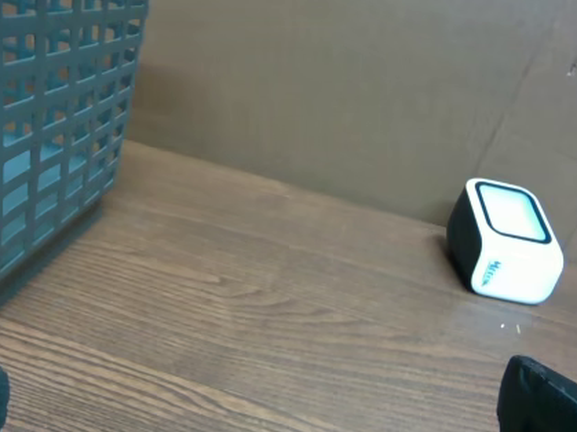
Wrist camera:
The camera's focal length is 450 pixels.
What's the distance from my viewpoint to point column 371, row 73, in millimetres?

577 mm

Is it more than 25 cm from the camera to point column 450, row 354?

yes

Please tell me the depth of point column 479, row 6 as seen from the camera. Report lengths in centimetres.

52.6 cm

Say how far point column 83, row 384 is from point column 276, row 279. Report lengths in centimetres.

20.0 cm

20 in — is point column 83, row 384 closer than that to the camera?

yes

